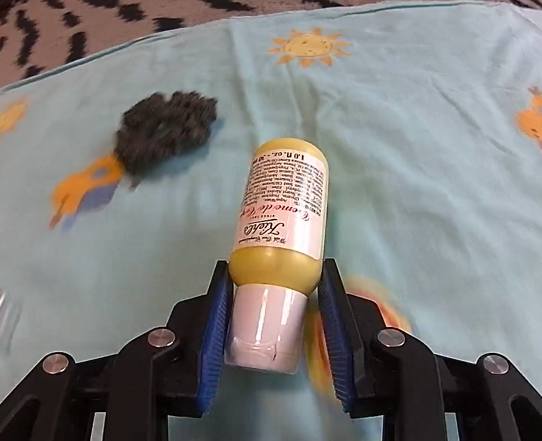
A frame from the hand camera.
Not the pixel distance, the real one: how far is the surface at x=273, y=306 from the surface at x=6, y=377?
14 centimetres.
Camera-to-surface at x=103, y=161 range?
20 centimetres.
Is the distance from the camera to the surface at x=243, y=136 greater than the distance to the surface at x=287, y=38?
No.
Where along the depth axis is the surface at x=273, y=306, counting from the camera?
10 centimetres.
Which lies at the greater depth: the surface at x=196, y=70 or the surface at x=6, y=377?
The surface at x=196, y=70.
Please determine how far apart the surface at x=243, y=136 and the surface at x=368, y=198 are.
8 centimetres.
